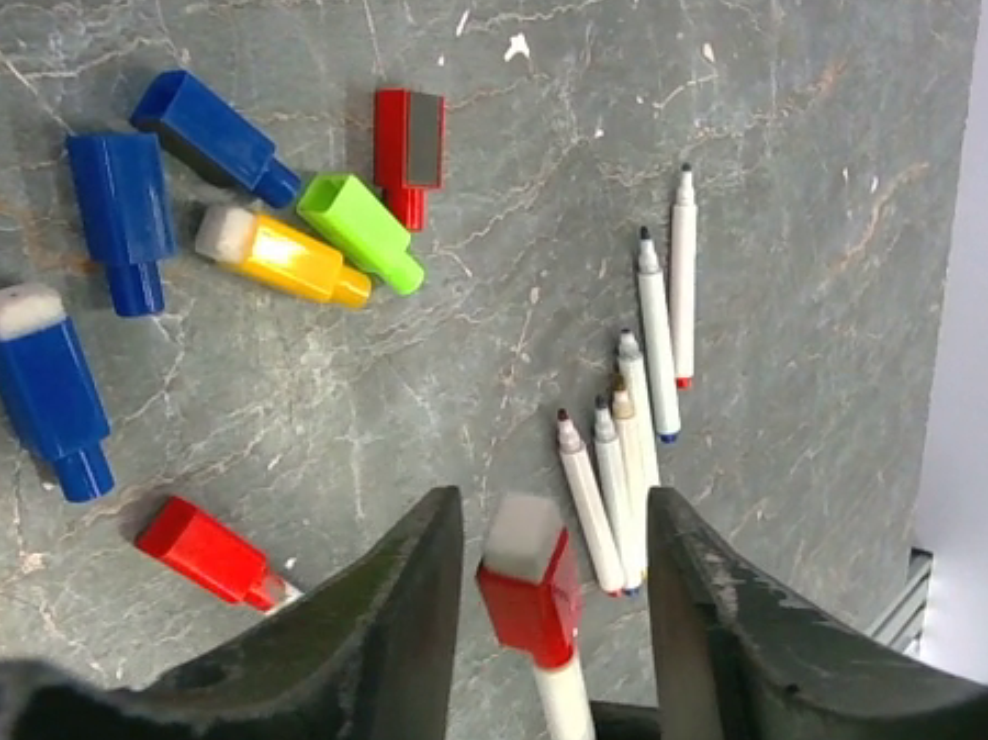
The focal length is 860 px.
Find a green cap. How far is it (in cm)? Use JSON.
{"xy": [339, 205], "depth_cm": 19.1}
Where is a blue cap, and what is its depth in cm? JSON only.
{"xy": [119, 181], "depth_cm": 15.3}
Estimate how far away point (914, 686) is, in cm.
6.5
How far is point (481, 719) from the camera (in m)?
0.284
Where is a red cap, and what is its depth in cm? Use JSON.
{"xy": [187, 539], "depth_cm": 17.6}
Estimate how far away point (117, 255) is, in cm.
15.6
